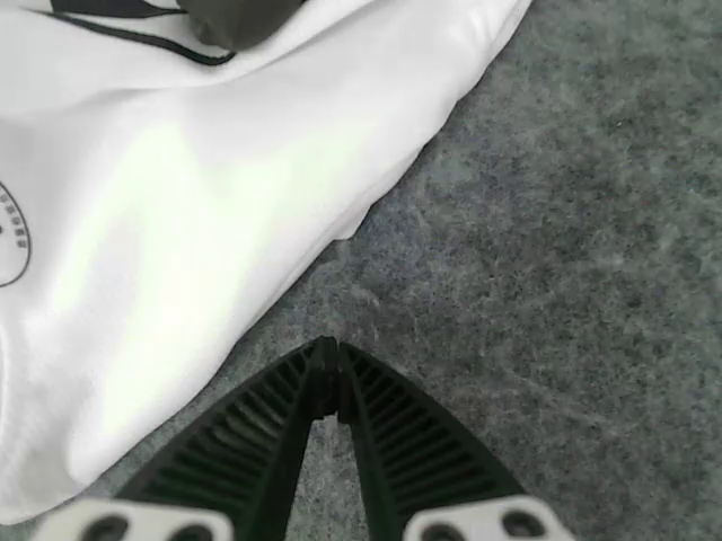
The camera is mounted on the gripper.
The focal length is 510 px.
Operator: If I'm looking through this camera, how far away is point (114, 291)?
A) 202 millimeters
B) 76 millimeters
C) 124 millimeters
Robot: C
Operator: depth from camera for point (440, 118)
A) 200 millimeters
B) 62 millimeters
C) 92 millimeters
D) 135 millimeters
Robot: D
Operator: Tell me the distance from the viewpoint to point (684, 285).
A) 44 millimeters
B) 74 millimeters
C) 127 millimeters
Robot: C
Operator: Point (90, 229): more than 160 millimeters from the lens or not?
A) Yes
B) No
Robot: B
Operator: I'd like the distance from the camera to point (181, 171).
A) 338 millimeters
B) 205 millimeters
C) 124 millimeters
Robot: C
Operator: In three-dimensional space, how far apart are point (684, 285) and point (114, 291)?
A) 307 millimeters
B) 140 millimeters
Robot: B
